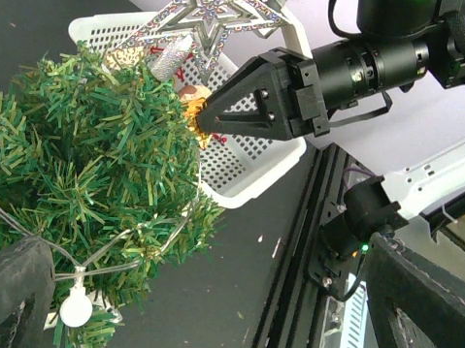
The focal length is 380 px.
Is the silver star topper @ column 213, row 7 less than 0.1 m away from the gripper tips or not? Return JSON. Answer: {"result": false}
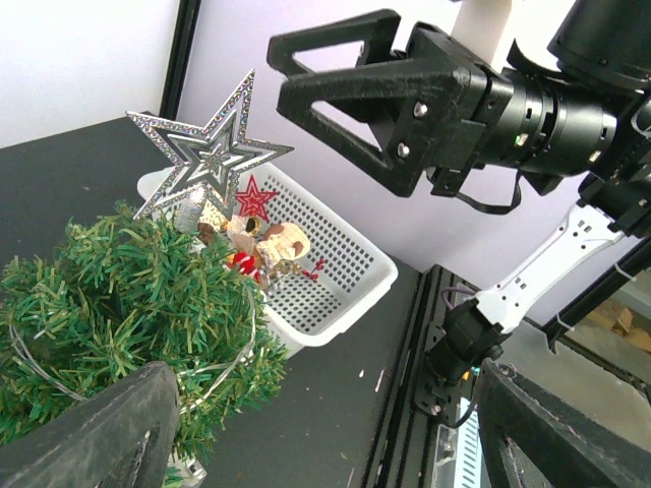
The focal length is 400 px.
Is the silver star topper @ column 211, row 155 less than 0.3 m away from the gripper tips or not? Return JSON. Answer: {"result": true}
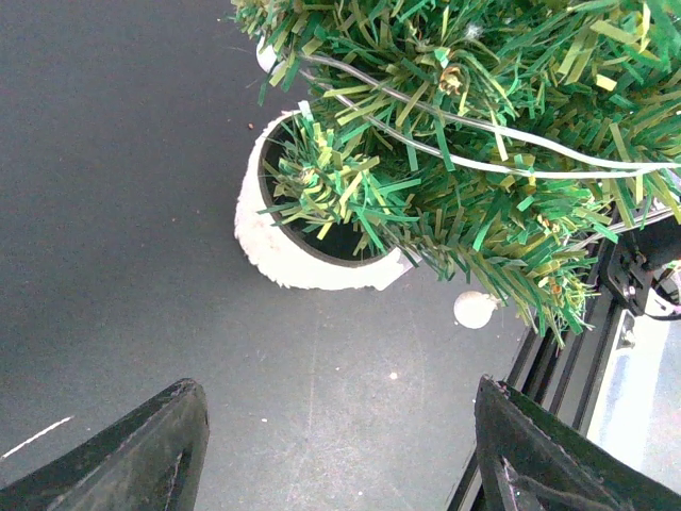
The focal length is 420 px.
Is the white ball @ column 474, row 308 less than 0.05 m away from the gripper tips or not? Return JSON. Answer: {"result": false}
